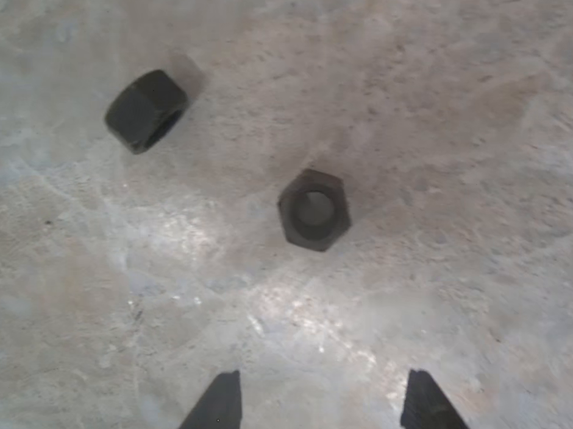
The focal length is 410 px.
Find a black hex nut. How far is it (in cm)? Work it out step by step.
Position in the image: (145, 111)
Opposite edges: (118, 138), (174, 82)
Size in the image = √((174 - 118)² + (138 - 82)²) = 79 px
Physical size ≈ 2.1 cm
Distance = focal length × physical size / size in the image = 410 × 2.1 / 79 = 10.9 cm
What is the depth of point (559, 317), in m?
0.140
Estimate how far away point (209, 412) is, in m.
0.076
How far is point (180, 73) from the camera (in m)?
0.126
